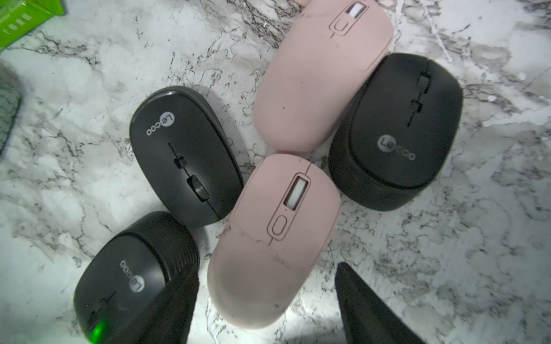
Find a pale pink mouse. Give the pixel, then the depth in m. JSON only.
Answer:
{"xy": [274, 238], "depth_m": 0.102}

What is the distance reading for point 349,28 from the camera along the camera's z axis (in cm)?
11.6

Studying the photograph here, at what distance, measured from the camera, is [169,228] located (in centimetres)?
13.1

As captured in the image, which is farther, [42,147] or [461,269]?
[42,147]

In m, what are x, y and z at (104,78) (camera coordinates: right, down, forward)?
(-0.144, -0.073, 0.168)

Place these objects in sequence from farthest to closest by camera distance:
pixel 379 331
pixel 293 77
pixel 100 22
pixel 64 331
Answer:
pixel 100 22 → pixel 64 331 → pixel 293 77 → pixel 379 331

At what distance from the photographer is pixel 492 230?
12.4 centimetres

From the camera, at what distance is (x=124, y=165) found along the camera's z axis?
6.19 inches

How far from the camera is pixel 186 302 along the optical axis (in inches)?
3.27

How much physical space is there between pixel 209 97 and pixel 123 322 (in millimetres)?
150

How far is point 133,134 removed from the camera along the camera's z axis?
0.129 m

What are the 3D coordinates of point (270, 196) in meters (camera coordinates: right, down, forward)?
(0.001, 0.015, 0.108)

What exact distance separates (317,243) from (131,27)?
8.82 inches

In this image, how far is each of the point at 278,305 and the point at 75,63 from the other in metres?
0.249

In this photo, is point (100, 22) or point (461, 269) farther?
point (100, 22)

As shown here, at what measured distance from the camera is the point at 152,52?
165 mm

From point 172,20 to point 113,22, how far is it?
0.058 metres

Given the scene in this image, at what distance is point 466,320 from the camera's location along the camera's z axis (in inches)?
4.73
